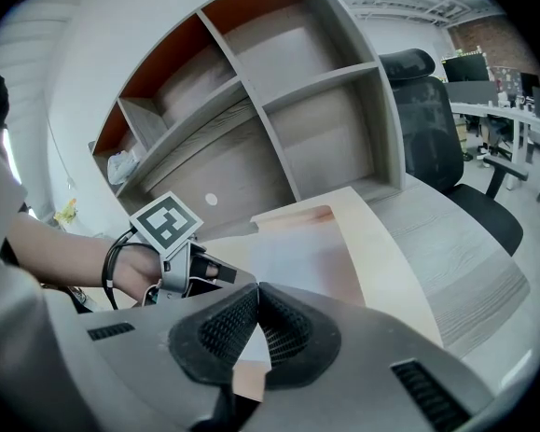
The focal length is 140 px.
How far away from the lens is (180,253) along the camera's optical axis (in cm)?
13.2

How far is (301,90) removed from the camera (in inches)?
8.48

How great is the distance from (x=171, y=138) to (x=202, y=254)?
323 mm

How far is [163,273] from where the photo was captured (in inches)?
4.51

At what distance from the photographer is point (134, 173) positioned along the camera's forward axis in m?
0.315

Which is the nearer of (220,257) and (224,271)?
(224,271)

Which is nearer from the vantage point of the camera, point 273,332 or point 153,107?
point 273,332

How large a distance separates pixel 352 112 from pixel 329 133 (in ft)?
0.281

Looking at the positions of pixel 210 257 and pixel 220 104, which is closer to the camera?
pixel 210 257

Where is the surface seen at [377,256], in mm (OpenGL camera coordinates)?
(118, -44, -132)

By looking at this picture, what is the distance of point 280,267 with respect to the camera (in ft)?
0.856

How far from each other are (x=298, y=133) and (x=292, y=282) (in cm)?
35.6

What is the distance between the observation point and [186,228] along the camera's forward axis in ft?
0.477

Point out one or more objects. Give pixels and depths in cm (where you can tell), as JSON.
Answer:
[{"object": "black office chair", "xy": [432, 108]}, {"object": "grey wood-grain desk", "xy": [483, 274]}, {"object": "pale peach shallow tray", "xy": [386, 257], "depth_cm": 12.5}]

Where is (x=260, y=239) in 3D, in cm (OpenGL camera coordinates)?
(-2.4, -6.0, -35.7)

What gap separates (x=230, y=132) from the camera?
14.21 inches

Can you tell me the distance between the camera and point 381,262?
0.124 meters

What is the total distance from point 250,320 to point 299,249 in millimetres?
201
